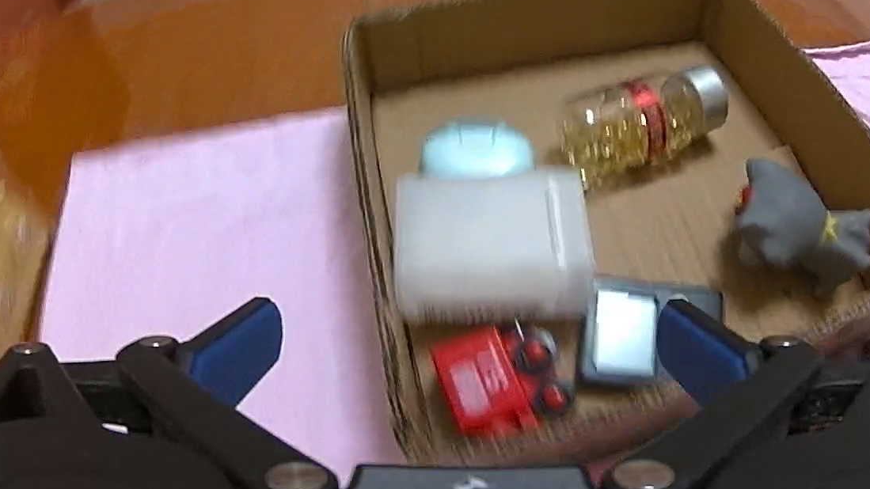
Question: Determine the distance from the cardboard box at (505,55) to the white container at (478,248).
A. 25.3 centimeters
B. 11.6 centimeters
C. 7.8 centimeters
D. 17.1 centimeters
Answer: D

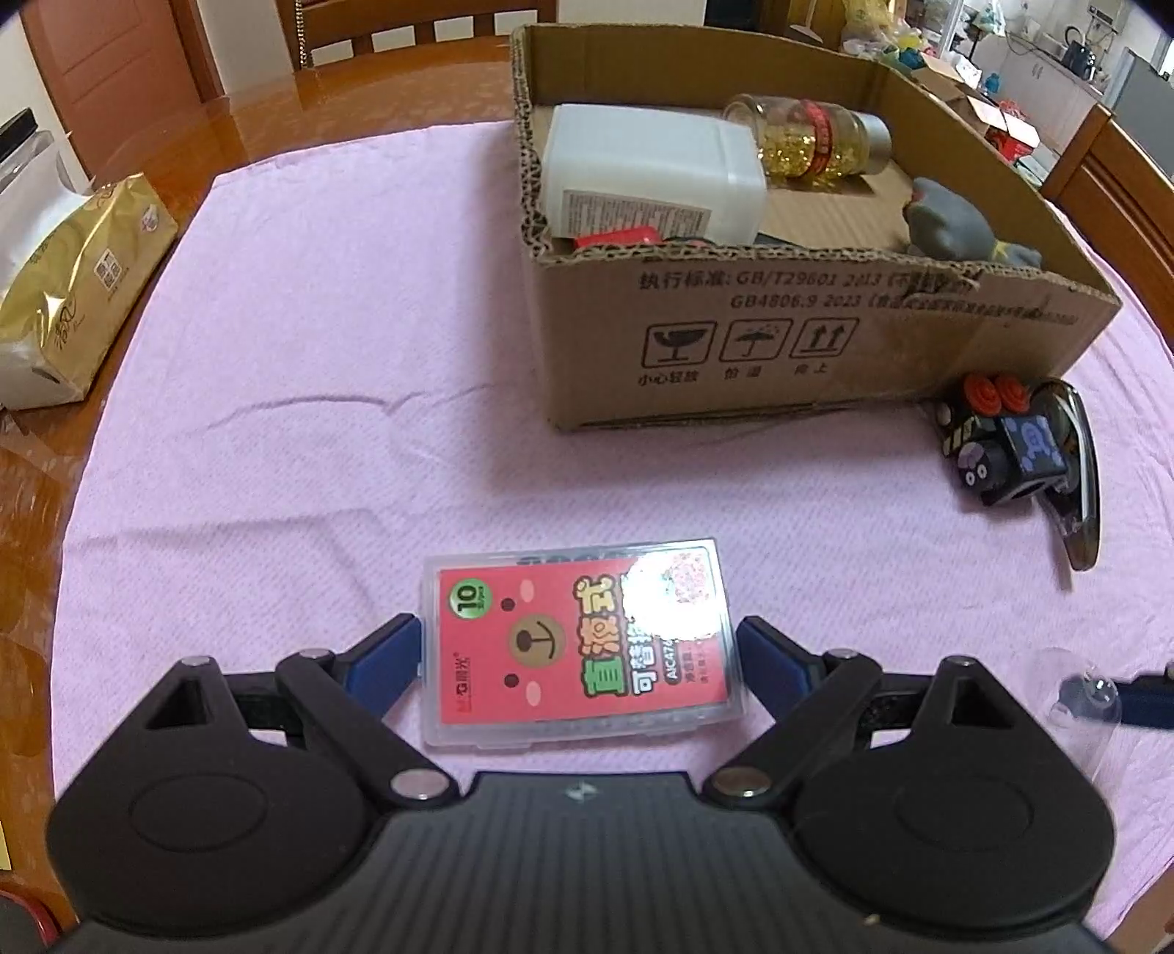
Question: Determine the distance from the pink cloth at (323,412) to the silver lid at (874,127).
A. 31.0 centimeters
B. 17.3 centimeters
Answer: A

